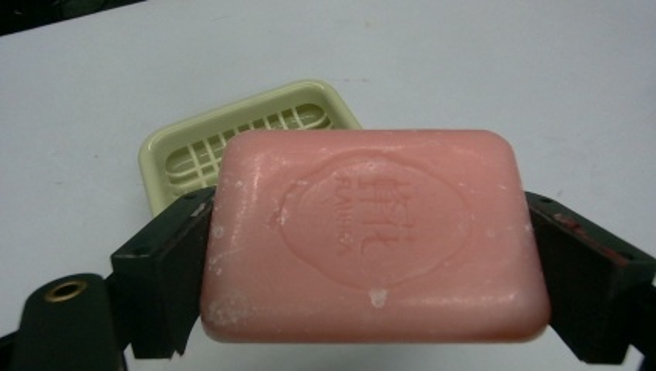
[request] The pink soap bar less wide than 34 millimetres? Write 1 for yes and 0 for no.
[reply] 0
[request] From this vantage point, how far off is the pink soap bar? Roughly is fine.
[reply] 72 millimetres.
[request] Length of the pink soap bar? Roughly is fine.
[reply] 71 millimetres.
